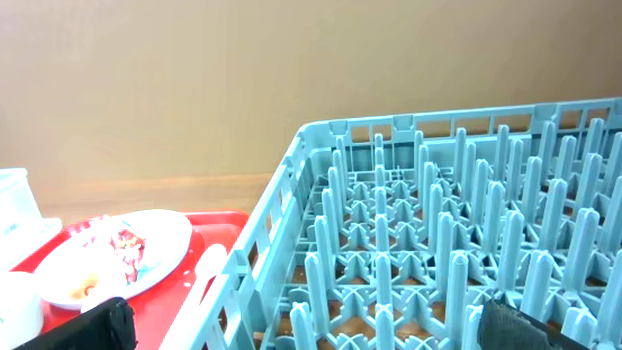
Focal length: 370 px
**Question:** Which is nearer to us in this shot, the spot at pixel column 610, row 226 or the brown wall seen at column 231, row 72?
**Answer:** the spot at pixel column 610, row 226

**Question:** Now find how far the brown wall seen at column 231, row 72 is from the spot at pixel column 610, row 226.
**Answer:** about 52.6 centimetres

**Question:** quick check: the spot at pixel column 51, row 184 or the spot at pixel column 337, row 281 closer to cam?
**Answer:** the spot at pixel column 337, row 281

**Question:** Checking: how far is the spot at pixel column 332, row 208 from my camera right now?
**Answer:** about 37.0 centimetres

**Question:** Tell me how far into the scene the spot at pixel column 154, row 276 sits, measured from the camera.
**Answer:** about 39.3 centimetres

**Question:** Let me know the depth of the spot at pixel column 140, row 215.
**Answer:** about 52.0 centimetres

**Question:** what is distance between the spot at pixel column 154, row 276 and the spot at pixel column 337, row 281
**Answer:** about 20.1 centimetres

